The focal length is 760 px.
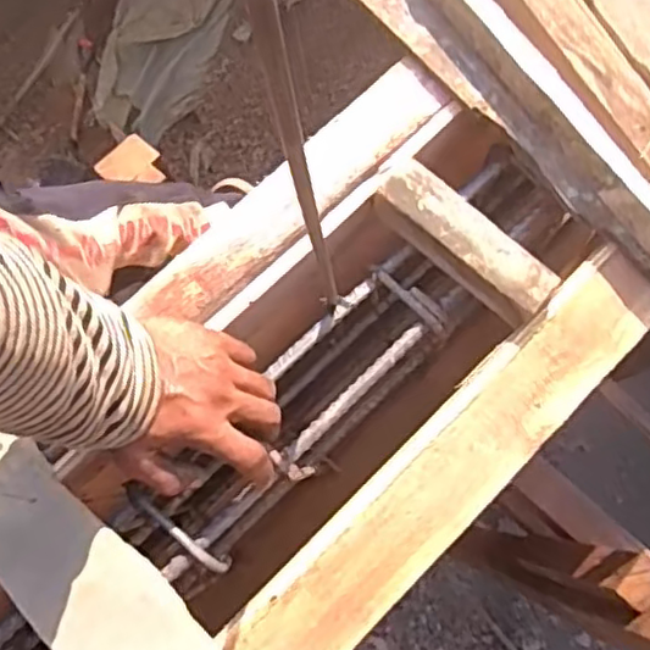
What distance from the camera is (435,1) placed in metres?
0.582

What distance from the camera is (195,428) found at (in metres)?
0.526

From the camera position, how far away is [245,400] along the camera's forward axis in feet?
1.795

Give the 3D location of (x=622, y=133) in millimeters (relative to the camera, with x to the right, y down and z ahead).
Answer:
(234, -152, 573)

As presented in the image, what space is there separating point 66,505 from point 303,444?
0.169 metres

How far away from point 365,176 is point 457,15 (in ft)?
0.488

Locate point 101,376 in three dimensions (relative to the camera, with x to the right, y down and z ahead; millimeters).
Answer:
(-132, 27, 464)

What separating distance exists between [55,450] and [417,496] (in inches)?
10.12

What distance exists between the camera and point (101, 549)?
53.6cm

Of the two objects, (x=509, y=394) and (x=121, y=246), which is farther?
(x=121, y=246)

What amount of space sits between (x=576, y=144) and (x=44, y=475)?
44.9 centimetres

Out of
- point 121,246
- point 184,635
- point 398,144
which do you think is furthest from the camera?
point 121,246

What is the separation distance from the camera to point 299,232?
581 millimetres

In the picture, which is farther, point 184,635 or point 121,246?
point 121,246

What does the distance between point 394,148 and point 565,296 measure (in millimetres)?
174

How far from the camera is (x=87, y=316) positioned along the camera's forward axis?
1.466ft

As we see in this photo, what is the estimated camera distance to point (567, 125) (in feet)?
1.807

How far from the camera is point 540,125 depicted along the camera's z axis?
1.861 ft

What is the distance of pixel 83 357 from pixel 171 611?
0.191m

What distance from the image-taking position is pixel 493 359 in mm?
560

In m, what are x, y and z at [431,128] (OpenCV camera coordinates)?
(0.086, -0.159, 0.591)

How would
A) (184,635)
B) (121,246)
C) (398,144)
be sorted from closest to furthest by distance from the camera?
(184,635) < (398,144) < (121,246)
